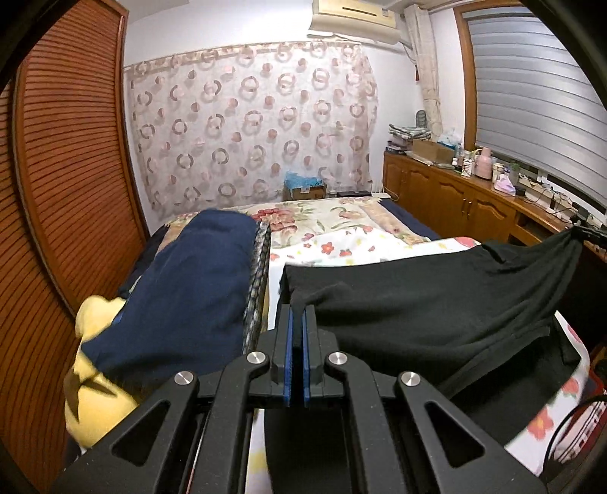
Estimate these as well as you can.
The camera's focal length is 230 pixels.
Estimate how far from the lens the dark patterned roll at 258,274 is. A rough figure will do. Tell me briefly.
0.3 m or so.

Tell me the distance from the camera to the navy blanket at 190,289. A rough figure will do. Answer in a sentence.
It's about 0.2 m away.

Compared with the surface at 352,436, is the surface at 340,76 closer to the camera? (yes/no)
no

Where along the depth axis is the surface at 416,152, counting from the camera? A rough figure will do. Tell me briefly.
1.7 m or so.

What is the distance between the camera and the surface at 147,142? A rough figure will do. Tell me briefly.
Looks like 1.6 m.

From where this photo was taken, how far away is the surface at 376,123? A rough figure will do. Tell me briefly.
Depth: 1.9 m.

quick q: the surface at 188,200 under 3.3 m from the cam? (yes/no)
yes

